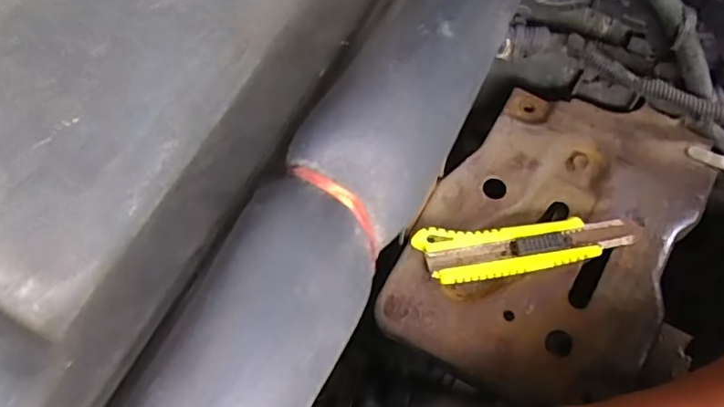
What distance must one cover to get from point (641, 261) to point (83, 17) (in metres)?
0.383

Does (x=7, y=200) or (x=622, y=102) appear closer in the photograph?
(x=7, y=200)

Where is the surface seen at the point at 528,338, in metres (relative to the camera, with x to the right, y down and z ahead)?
(0.113, 0.091, 0.376)

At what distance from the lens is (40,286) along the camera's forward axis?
91mm

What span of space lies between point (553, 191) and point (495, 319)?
11.0cm

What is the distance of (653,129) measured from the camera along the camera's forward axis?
0.426 m

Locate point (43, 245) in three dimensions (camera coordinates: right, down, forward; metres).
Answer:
(-0.054, 0.007, 0.093)

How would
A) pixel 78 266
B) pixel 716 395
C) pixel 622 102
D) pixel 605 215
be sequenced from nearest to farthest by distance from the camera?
pixel 78 266
pixel 716 395
pixel 605 215
pixel 622 102

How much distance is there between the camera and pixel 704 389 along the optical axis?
0.989 ft

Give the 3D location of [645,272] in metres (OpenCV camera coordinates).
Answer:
(0.197, 0.048, 0.387)

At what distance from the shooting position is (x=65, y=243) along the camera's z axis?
9.3 centimetres

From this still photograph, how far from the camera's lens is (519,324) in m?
0.378

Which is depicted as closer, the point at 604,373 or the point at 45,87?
the point at 45,87

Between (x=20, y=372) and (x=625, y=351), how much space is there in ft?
1.234

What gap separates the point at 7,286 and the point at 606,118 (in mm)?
428

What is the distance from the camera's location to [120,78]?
0.349ft

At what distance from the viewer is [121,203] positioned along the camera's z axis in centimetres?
9.7

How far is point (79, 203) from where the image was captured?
9.6cm

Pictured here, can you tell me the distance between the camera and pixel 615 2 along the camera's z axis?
14.25 inches

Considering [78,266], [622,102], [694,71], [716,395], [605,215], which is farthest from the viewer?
[622,102]

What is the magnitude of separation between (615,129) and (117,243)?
0.413 metres

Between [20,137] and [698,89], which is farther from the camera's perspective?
[698,89]
